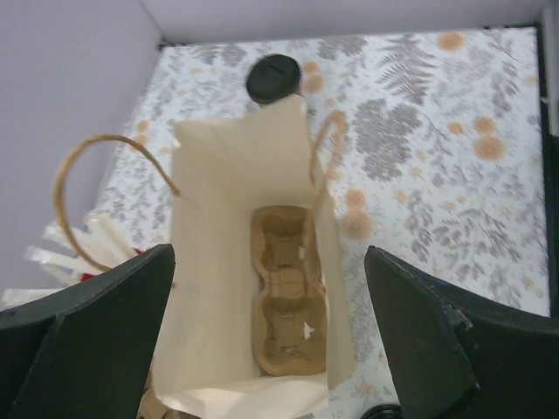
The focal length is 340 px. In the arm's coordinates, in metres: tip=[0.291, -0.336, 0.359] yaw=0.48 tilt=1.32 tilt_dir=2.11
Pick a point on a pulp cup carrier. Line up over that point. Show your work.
Pulp cup carrier: at (288, 301)
Where the gripper would land: (336, 332)
Gap right in the picture ~ -0.054 m
Gap up in the picture ~ 0.035 m
Picture right, in the arm's axes = (cos(yaw), sin(yaw)) = (cos(0.48), sin(0.48)) = (0.887, 0.462)
Picture up, in the arm's axes = (-sin(yaw), cos(yaw)) = (-0.462, 0.887)
Move = gap right * picture right + gap up * picture up = -0.054 * (0.887, 0.462) + 0.035 * (-0.462, 0.887) = (-0.064, 0.006) m
New position = tip + move = (0.291, -0.336) + (-0.064, 0.006) = (0.227, -0.330) m
Length of the move = sqrt((-0.064)**2 + 0.006**2) = 0.064 m
Lined up before moving (within 0.02 m)? 0.064 >= 0.02, so no
